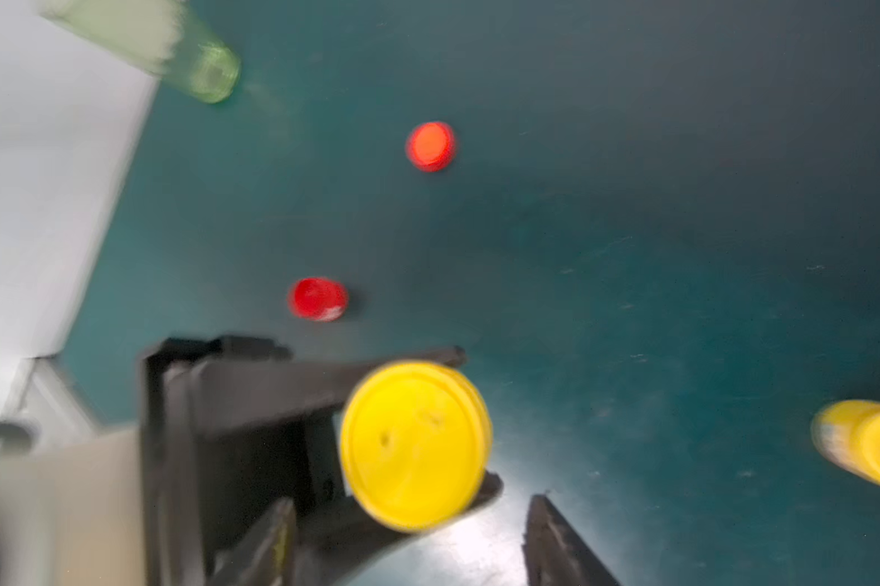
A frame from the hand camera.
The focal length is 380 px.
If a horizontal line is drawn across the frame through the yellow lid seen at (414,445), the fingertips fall below it.
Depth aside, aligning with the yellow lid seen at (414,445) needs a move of 0.2cm to the right and 2.4cm up.
